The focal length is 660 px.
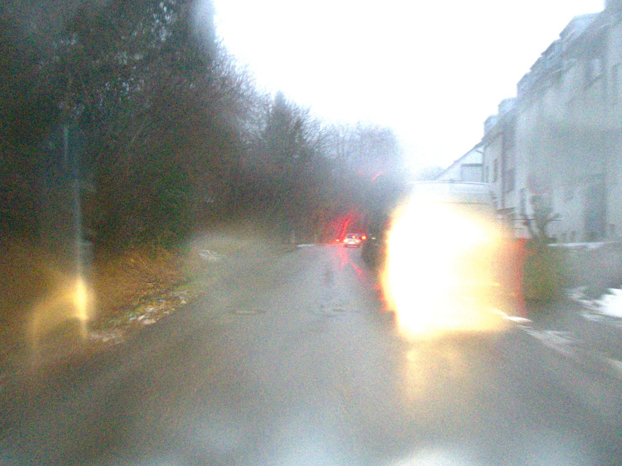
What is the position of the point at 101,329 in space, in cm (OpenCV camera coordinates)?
(-323, 142, 1016)

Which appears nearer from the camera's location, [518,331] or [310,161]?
[518,331]

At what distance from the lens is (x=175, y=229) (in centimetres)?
2286

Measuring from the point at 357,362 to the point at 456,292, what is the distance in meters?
5.53

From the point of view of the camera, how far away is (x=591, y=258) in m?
14.9

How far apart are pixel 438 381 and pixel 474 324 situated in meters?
1.29

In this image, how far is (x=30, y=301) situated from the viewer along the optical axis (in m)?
11.7

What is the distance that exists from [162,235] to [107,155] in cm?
714

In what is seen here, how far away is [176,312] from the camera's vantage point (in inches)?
491

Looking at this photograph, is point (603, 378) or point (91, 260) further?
point (91, 260)

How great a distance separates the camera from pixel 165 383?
269 inches

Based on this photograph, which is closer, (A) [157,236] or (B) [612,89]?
(A) [157,236]

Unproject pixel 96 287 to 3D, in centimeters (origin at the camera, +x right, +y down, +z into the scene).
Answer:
(-489, 117, 1504)

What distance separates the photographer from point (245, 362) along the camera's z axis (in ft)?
25.3

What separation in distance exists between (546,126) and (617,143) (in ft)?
30.8

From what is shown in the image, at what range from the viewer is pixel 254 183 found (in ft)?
128

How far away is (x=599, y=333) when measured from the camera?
1029 centimetres

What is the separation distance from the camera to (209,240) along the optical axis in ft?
97.5

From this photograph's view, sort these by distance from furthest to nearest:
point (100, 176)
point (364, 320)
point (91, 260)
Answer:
point (91, 260) > point (100, 176) > point (364, 320)

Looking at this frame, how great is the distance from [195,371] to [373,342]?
2.84 meters

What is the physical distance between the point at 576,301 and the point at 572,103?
58.5ft

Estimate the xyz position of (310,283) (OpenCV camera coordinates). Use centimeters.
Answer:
(-1, 142, 1925)

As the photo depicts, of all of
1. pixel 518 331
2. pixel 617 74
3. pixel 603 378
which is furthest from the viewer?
pixel 617 74
